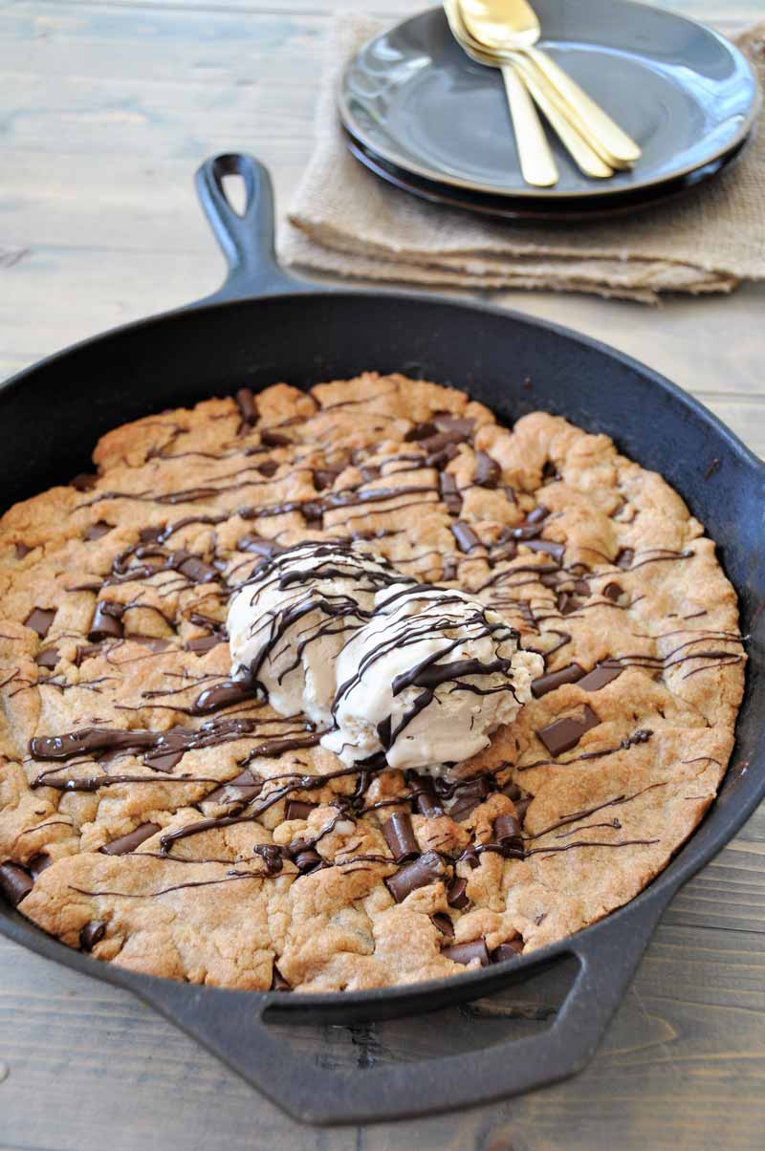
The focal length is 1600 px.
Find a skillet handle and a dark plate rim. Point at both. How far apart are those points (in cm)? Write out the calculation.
Skillet handle: pixel (424, 1076), depth ≈ 42.6 cm
Dark plate rim: pixel (528, 208), depth ≈ 75.6 cm
Gap in the image plane ≈ 31.3 cm
Depth gap = 75.6 − 42.6 = 33.0 cm
Distance = √(gap in the image plane² + depth gap²) = √(31.3² + 33.0²) = 45.5 cm
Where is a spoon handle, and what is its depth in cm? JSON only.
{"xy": [529, 133], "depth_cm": 78.1}
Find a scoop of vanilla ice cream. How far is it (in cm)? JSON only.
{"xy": [427, 681], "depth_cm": 51.6}
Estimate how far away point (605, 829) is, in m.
0.523
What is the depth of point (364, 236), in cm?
77.2
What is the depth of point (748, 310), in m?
0.771
